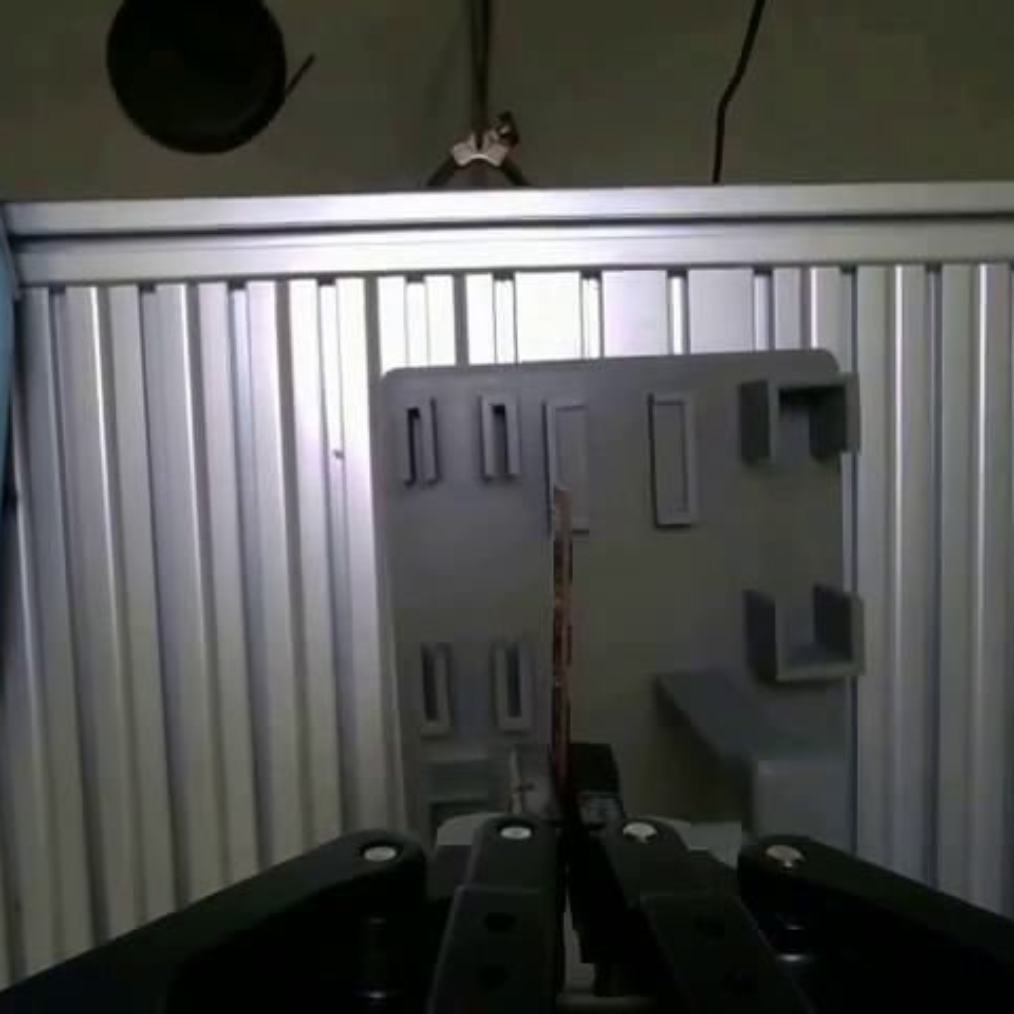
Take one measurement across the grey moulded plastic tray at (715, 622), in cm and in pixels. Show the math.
Physical size ≈ 19.9 cm
Edge pixels: (392, 605), (852, 596)
Size in the image = √((852 − 392)² + (605 − 596)²) = 460 px
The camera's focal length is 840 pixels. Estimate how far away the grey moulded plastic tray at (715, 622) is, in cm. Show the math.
Depth = focal length × physical size ÷ size in the image = 840 × 19.9 ÷ 460 = 36.3 cm
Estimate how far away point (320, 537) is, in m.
0.377
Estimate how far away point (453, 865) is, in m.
0.118
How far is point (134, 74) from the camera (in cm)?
110.2
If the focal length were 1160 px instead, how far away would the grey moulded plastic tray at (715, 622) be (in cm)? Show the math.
Depth = focal length × physical size ÷ size in the image = 1160 × 19.9 ÷ 460 = 50.2 cm
